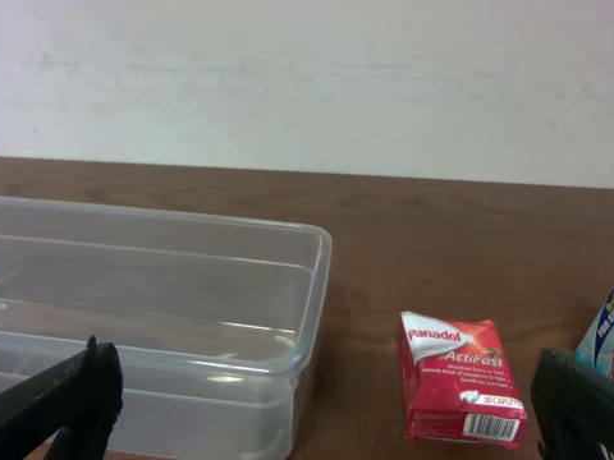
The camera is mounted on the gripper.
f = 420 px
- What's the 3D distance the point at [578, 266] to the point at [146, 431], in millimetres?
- About 427 millimetres
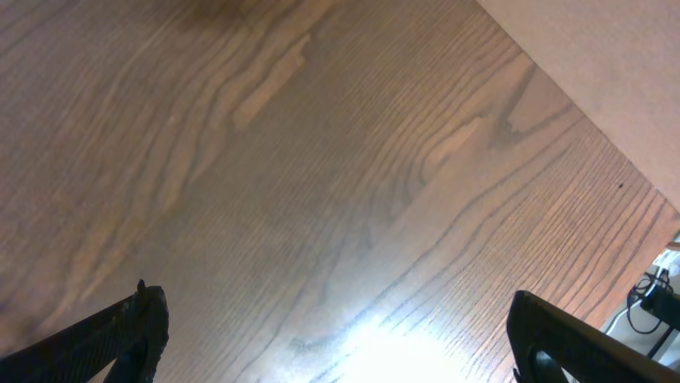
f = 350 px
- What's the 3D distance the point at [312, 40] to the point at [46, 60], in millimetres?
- About 251 millimetres
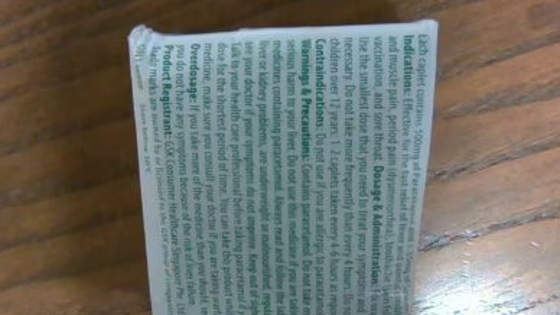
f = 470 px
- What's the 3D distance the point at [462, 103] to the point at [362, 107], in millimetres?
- About 35 millimetres
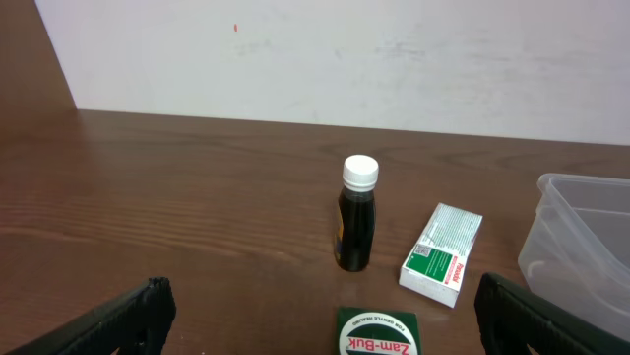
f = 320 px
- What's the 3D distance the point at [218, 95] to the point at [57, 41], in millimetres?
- About 306 millimetres
